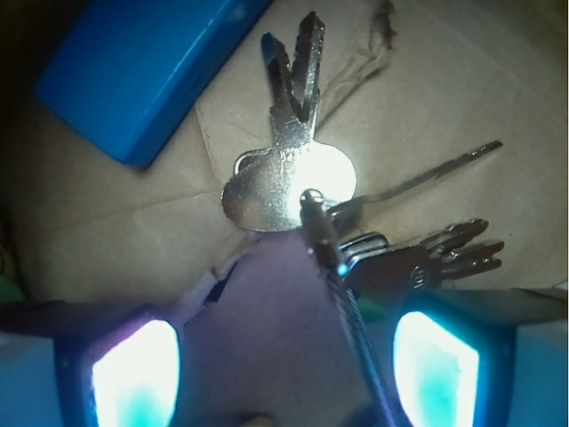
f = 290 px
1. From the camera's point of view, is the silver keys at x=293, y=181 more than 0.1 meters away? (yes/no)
No.
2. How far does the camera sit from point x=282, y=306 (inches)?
3.3 inches.
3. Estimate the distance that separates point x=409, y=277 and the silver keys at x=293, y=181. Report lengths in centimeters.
4.3 centimeters.
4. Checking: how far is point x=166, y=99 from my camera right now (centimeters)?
6.6 centimeters.
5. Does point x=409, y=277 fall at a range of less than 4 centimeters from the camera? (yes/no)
No.
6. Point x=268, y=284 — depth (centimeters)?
8.4 centimeters.
